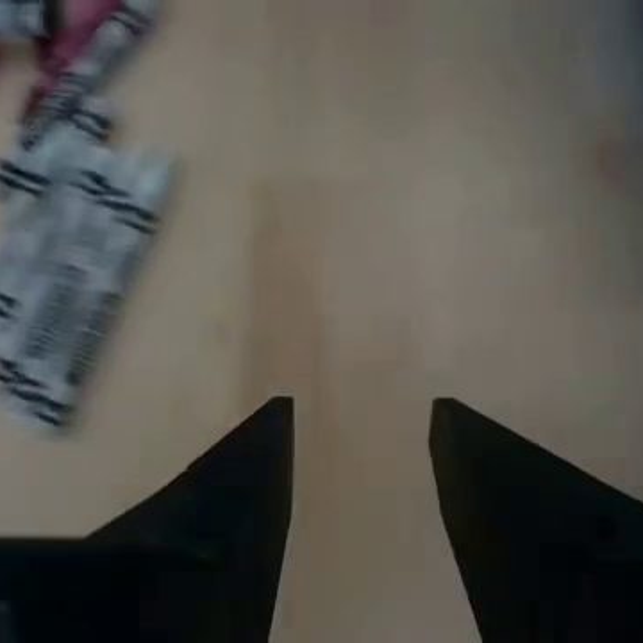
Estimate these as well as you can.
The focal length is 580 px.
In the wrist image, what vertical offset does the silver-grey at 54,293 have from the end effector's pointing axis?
According to the wrist camera, the silver-grey at 54,293 sits relative to the claw's center line at 0.6 centimeters up.
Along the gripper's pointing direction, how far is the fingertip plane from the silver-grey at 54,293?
The silver-grey at 54,293 lies ahead of the gripper tips, along the gripper axis, by 6.6 centimeters.
